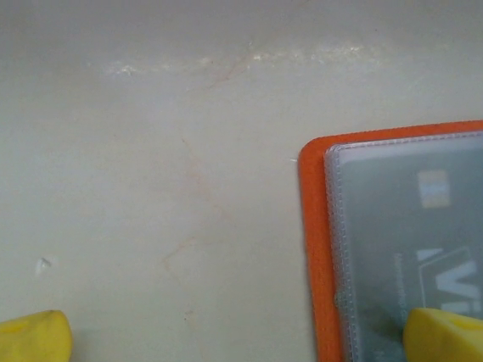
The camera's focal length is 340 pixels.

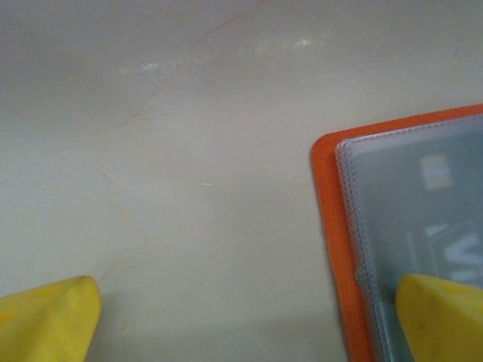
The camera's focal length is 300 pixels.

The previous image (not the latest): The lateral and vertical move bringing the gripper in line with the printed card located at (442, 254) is 6.4 centimeters right and 1.3 centimeters up.
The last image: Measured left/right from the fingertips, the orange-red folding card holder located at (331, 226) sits 3.0 centimeters right.
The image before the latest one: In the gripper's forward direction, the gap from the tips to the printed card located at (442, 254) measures 1.6 centimeters.
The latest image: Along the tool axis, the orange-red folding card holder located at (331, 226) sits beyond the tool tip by 1.9 centimeters.
